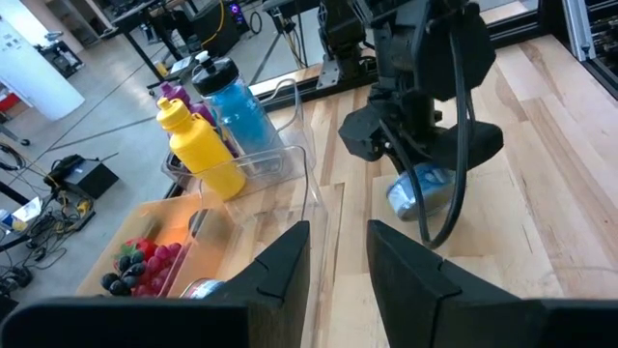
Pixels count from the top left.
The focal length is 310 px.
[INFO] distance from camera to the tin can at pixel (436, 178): 323 millimeters
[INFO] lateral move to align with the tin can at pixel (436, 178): Right: 119 millimeters
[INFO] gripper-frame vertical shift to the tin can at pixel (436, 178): Down: 57 millimeters
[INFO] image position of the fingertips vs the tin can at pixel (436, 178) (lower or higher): Lower
